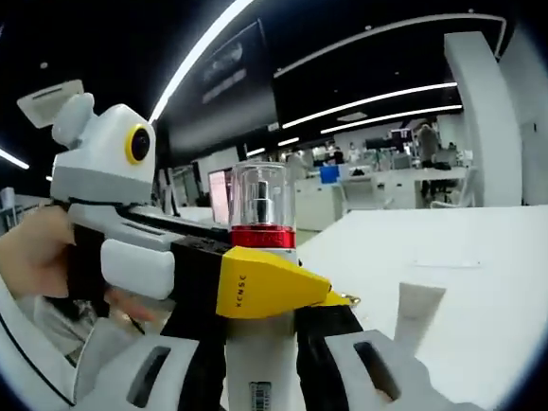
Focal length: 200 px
The camera depth at the pale upright block at (416, 312) is 16.5 centimeters.
Along the camera's viewing axis, the spot at (409, 336) is 16.9 centimeters out.
Along the camera's viewing axis, the lit monitor at (219, 193) is 78.4 centimeters out.
Measured in 3D, the distance from the lit monitor at (219, 193) to the pale upright block at (416, 312) is 75.1 centimeters.
In the real scene, the spot at (334, 360) and the spot at (409, 336) are separated by 23.1 centimeters, point to point.
